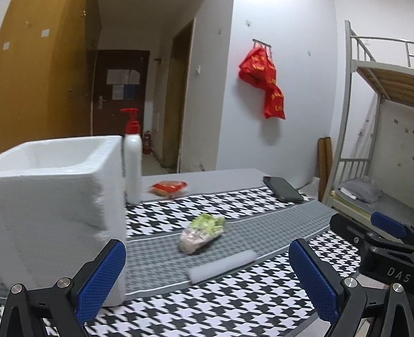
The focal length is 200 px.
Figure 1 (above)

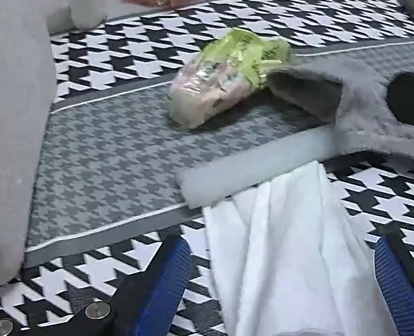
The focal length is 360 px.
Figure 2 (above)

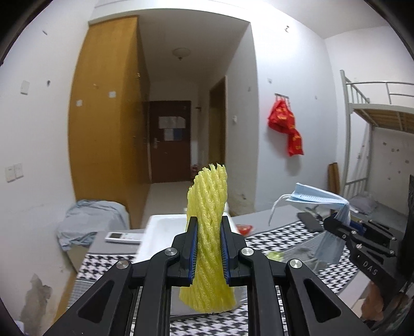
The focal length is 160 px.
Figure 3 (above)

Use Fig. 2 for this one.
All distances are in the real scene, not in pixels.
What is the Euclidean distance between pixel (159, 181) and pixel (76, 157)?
The real-world distance between pixel (159, 181) and pixel (76, 157) is approximately 0.055 m.
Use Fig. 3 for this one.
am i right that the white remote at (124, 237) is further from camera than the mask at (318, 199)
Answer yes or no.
yes
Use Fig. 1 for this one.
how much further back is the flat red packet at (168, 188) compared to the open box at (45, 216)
Along the viewing axis, the flat red packet at (168, 188) lies beyond the open box at (45, 216) by 0.336 m.
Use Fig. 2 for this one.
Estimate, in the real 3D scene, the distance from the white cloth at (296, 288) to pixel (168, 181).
The segment joining the white cloth at (296, 288) and pixel (168, 181) has a length of 0.089 m.
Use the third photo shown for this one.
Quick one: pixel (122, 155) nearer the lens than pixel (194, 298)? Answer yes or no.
no
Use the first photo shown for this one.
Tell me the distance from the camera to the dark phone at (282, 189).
From the lens, the dark phone at (282, 189) is about 0.531 m away.
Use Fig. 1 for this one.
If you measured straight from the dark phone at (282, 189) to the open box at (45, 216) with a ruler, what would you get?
Measured point to point, the dark phone at (282, 189) and the open box at (45, 216) are 0.540 m apart.
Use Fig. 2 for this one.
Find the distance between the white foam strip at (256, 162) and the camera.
The camera's distance to the white foam strip at (256, 162) comes out to 0.180 m.
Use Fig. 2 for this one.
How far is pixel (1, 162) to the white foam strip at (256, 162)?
Going straight from pixel (1, 162) to the white foam strip at (256, 162) covers 0.126 m.
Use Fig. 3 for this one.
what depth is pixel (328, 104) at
The range from the camera to pixel (328, 104) is 1.637 m.
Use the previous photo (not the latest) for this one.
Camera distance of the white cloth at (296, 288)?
The camera's distance to the white cloth at (296, 288) comes out to 0.125 m.
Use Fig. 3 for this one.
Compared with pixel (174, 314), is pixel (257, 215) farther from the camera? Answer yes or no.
yes
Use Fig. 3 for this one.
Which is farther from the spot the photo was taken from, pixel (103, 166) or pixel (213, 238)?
Of the two, pixel (103, 166) and pixel (213, 238), the farther is pixel (103, 166).
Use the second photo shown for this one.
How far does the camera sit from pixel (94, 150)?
The distance between the lens and pixel (94, 150) is 0.203 m.
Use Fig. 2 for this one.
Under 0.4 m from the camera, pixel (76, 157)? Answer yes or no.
yes
